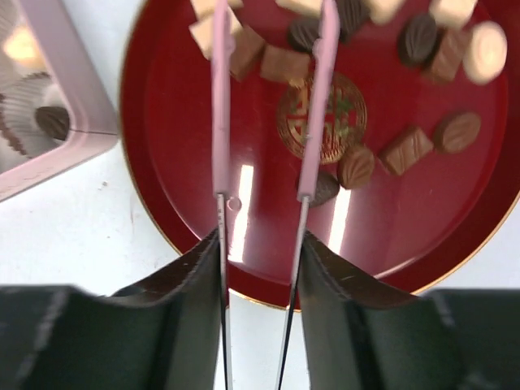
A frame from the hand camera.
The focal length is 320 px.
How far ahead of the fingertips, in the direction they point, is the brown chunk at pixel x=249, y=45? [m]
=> 0.146 meters
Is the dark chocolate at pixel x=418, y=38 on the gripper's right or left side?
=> Right
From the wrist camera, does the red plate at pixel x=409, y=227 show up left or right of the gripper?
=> Right
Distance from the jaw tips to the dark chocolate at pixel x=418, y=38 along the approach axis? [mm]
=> 145 millimeters
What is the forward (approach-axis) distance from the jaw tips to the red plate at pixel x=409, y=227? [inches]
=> 2.3 inches
